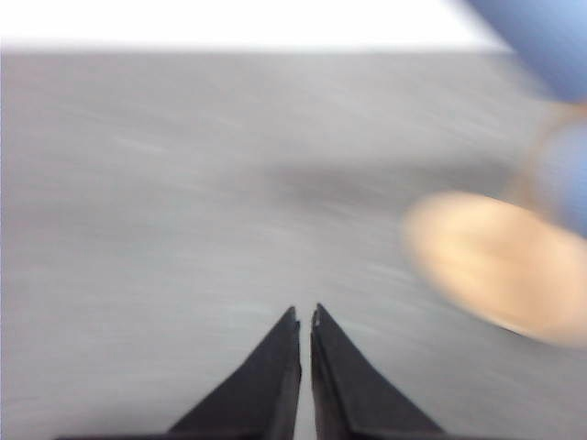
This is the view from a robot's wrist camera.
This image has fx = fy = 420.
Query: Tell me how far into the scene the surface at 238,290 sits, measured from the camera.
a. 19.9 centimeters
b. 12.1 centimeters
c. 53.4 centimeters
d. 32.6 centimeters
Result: d
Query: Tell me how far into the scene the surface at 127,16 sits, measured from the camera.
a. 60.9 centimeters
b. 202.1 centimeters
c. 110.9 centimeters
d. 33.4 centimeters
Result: a
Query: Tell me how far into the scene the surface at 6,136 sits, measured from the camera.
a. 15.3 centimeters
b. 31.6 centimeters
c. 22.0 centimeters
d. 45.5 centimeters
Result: d
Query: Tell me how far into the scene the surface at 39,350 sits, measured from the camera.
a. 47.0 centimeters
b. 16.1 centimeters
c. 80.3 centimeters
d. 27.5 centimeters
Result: d
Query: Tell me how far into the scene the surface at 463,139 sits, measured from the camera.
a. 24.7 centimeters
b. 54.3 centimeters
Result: b
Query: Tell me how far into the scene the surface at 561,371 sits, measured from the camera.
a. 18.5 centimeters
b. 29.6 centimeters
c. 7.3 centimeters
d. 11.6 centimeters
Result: b
